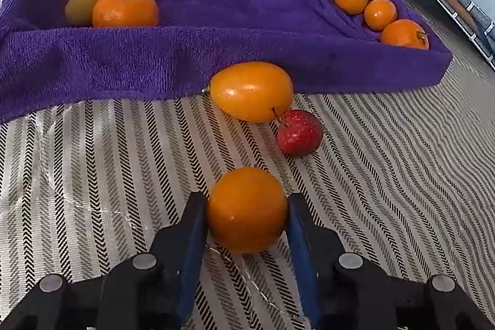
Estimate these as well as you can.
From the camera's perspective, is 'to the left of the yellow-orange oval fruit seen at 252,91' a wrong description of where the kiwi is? no
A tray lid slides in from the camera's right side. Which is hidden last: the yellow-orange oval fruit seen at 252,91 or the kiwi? the kiwi
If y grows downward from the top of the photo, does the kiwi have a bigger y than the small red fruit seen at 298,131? no
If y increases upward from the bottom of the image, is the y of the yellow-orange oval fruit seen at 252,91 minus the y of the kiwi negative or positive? negative
